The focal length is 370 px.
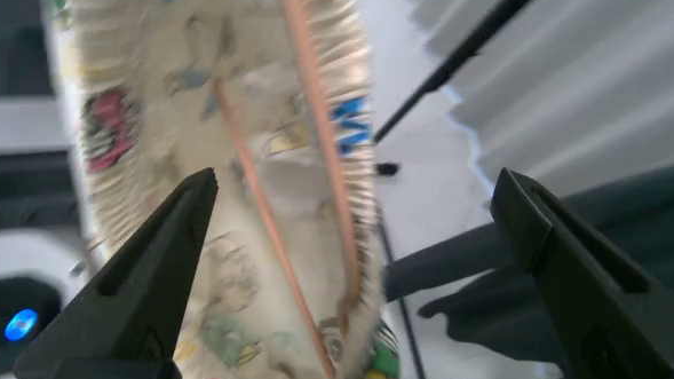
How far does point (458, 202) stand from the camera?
1.383 meters

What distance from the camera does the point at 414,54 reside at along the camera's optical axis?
162.8cm

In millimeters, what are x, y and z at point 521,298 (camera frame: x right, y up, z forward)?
(327, -193, 658)

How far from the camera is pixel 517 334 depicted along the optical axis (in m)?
0.613

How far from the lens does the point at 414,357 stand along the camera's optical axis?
1057 millimetres

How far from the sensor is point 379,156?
131.6 cm

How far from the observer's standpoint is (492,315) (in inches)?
27.76

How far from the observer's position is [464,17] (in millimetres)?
1527

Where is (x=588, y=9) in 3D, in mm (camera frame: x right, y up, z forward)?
(759, 542, 1117)

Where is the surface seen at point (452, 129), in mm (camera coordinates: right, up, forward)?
(475, 246, 1534)

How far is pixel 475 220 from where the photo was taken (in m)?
1.375

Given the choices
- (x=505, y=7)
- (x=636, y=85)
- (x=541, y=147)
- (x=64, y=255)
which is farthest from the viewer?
(x=541, y=147)

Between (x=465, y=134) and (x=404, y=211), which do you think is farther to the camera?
(x=465, y=134)

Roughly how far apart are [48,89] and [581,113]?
4.350 feet

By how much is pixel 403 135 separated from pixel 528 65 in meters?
0.488

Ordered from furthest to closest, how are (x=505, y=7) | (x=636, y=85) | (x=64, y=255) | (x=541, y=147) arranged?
(x=541, y=147), (x=636, y=85), (x=505, y=7), (x=64, y=255)

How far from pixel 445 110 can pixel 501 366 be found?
980 mm

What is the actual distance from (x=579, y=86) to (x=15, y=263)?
1389 mm

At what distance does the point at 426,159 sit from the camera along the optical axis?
140.9cm

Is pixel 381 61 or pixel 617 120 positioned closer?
pixel 617 120

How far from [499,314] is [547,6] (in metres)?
1.089

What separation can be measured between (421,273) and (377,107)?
869 mm
